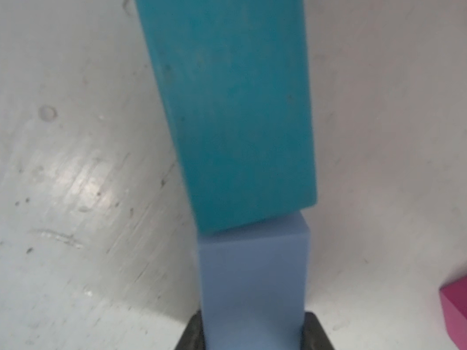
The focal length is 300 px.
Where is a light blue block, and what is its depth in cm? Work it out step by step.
Position in the image: (252, 259)
Edge pixels: (201, 309), (304, 304)
Apparent size = √((304 - 201)² + (309 - 304)²) = 103 px
True size ≈ 2.7 cm
Depth = focal length × true size / apparent size = 300 × 2.7 / 103 = 7.9 cm
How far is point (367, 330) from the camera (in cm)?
11.3
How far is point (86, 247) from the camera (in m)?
0.080
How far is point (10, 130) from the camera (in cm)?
6.6
